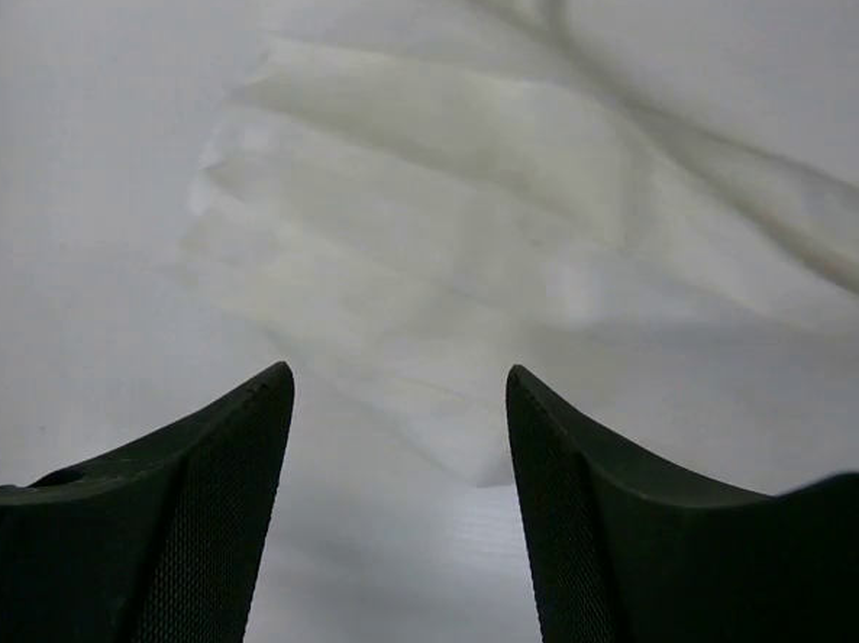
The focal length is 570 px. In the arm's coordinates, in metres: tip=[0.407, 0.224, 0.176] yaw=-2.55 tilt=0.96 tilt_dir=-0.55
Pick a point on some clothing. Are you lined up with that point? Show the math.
Clothing: at (494, 207)
Where the gripper would land if it went straight down: (572, 335)
Offset right in the image ≈ -0.042 m
Offset up in the image ≈ 0.067 m
Image right, in the arm's axes = (cos(yaw), sin(yaw)) = (cos(-2.55), sin(-2.55)) = (-0.830, -0.558)
Image up, in the arm's axes = (-sin(yaw), cos(yaw)) = (0.558, -0.830)
Move = offset right × image right + offset up × image up = -0.042 × (-0.830, -0.558) + 0.067 × (0.558, -0.830) = (0.072, -0.032) m
New position = tip + move = (0.407, 0.224) + (0.072, -0.032) = (0.479, 0.192) m
Length of the move = √(0.072² + (-0.032)²) = 0.079 m
Lined up (within 0.02 m)? 0.079 ≥ 0.02, so no
